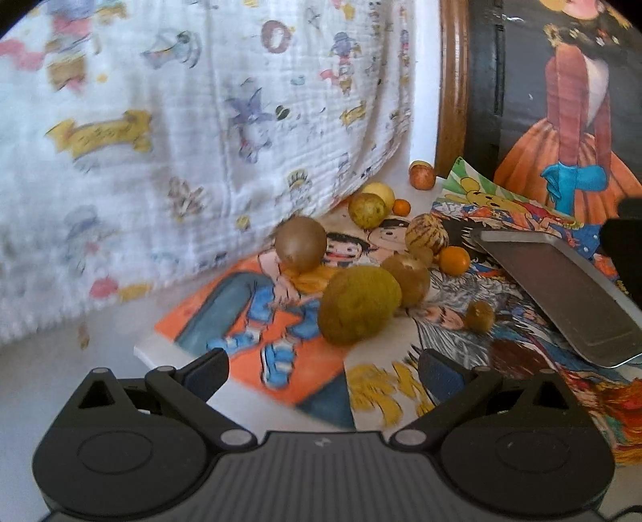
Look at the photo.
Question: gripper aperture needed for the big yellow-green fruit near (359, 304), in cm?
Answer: 6.0

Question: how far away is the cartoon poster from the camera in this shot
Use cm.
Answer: 23.6

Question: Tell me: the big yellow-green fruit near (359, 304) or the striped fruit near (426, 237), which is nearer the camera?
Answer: big yellow-green fruit

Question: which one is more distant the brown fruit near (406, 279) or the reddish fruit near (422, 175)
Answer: reddish fruit

